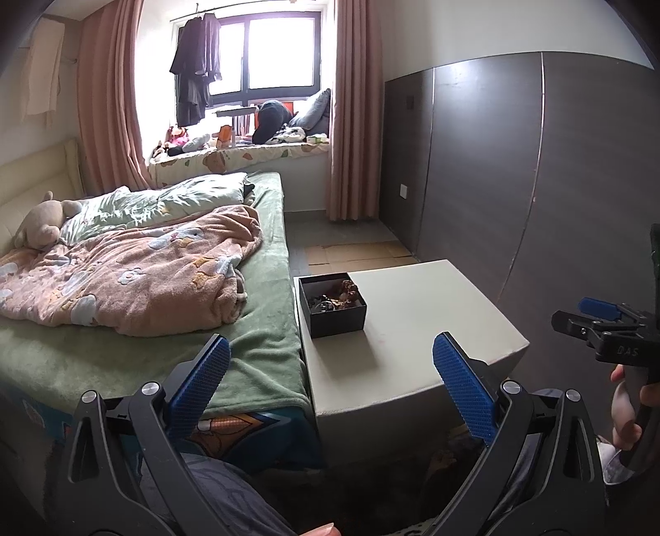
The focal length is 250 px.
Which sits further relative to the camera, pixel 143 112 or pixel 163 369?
pixel 143 112

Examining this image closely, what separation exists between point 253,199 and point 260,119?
1241mm

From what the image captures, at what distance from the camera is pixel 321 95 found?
1891 mm

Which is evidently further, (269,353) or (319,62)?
(319,62)

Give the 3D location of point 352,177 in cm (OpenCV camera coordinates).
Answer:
(16.8, -67.7, 187.8)

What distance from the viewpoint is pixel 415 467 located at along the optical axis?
0.539 metres

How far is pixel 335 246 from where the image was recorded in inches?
69.96

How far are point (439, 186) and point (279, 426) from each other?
4.389ft

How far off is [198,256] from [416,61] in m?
1.663

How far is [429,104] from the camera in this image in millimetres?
1173

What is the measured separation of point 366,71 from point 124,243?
6.195 ft

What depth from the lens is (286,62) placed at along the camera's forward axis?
2166 millimetres

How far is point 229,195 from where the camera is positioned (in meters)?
0.986

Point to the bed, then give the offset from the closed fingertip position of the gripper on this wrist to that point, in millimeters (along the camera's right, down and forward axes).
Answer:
(256, 354), offset (-131, 125, 289)

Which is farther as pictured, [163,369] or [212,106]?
[212,106]

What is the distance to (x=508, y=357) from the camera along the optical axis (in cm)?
38.7

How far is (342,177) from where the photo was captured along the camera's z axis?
1.867m

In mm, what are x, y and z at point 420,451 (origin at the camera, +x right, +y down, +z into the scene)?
(277, 570, 584)
